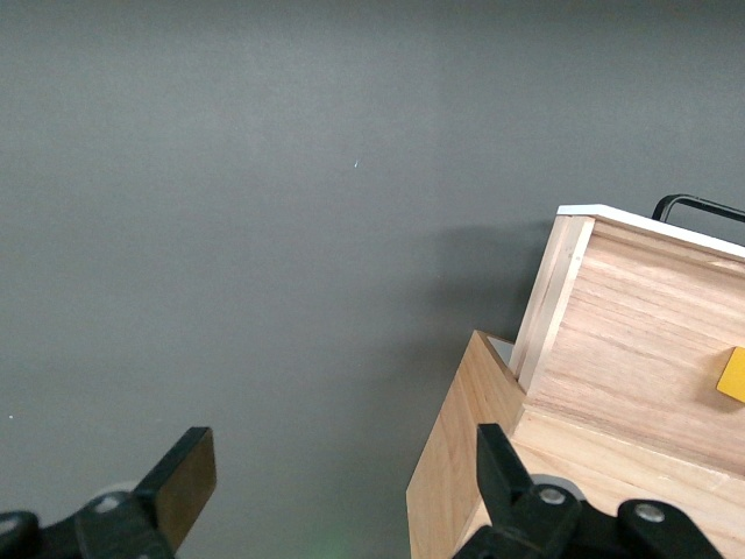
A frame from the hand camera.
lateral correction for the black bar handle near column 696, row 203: Right: 29.9cm.
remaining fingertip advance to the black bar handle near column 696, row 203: 25.0cm.
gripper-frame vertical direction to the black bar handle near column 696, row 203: Up.
